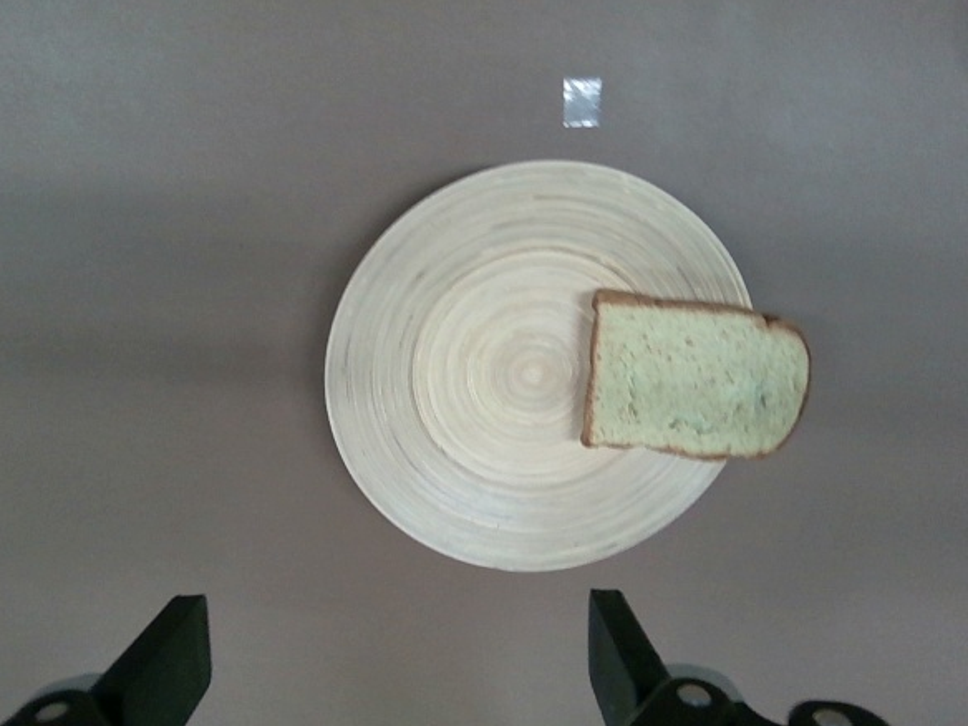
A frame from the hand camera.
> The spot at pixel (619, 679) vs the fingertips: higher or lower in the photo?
lower
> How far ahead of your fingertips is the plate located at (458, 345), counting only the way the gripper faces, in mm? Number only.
306
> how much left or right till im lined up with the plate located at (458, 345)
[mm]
right by 21
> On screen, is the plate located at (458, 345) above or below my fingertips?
above
